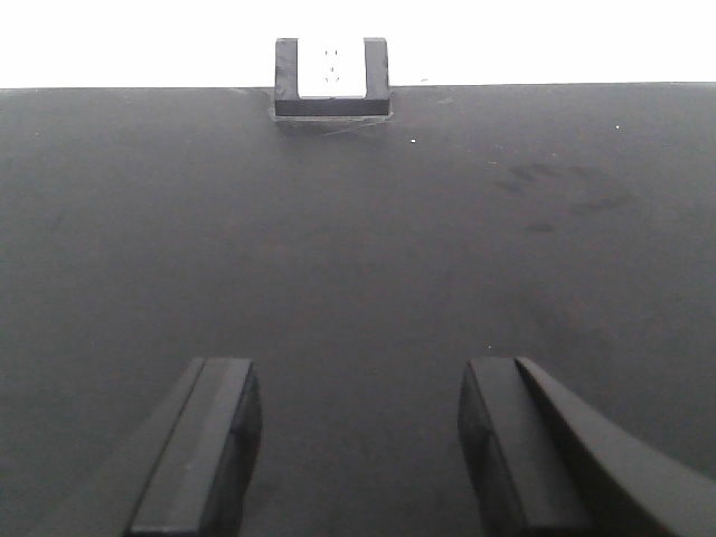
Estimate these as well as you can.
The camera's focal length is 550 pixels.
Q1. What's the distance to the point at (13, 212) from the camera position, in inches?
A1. It's 21.5 inches away.

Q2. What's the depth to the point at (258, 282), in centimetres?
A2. Its depth is about 47.5 centimetres.

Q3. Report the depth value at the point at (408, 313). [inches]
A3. It's 17.7 inches away.

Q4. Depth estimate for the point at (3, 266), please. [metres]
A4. The depth is 0.486 metres.

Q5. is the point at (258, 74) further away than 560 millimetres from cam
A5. Yes.

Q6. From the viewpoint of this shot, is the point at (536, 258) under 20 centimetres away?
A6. No.

